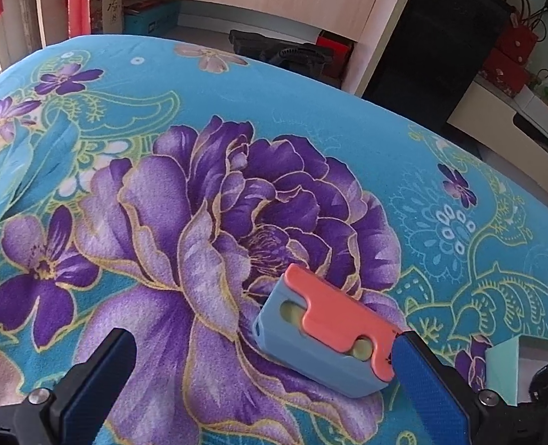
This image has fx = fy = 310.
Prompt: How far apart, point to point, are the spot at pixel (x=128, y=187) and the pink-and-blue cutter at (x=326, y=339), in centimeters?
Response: That's roughly 13.5 centimeters.

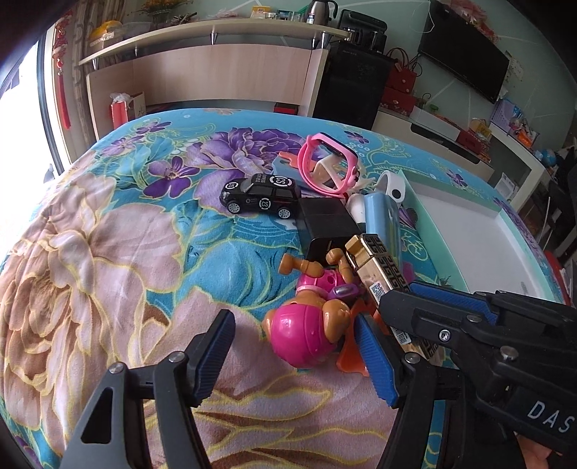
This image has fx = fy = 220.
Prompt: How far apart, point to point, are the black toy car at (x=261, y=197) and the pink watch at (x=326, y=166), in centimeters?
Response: That's roughly 6.4 centimeters.

